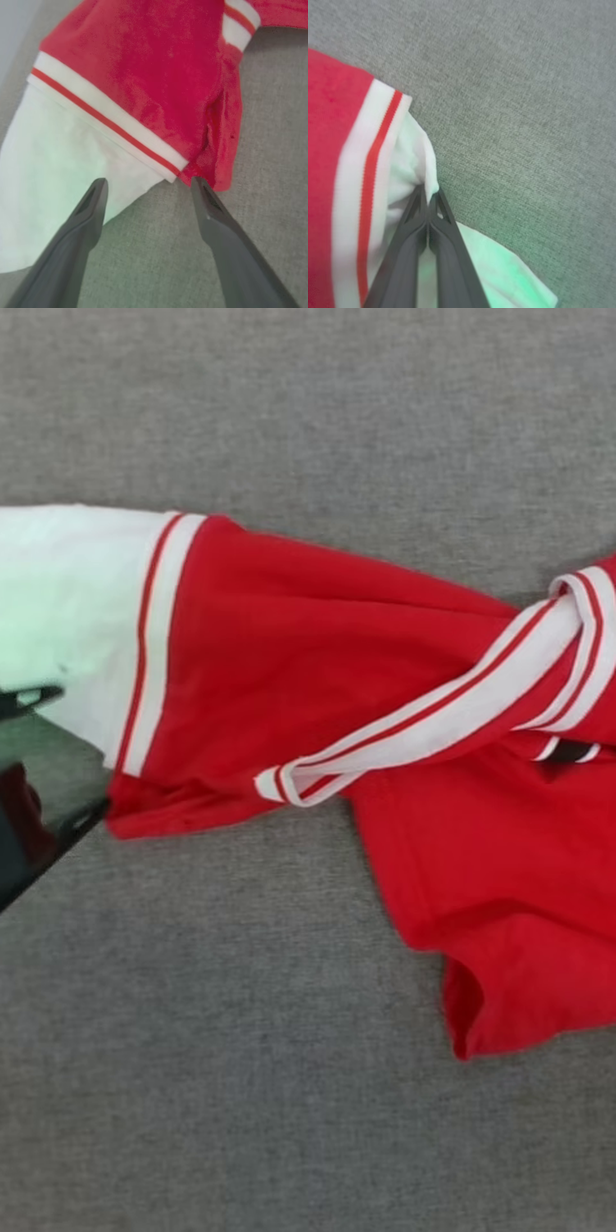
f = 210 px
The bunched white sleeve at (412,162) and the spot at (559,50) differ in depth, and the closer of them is the bunched white sleeve at (412,162).
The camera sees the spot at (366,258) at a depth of 7 cm.
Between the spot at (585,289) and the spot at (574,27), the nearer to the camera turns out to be the spot at (585,289).
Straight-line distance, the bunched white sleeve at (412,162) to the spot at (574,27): 13 cm.
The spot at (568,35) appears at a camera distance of 13 cm.
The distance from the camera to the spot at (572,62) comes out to 13 cm.
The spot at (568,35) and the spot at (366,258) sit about 15 cm from each other.
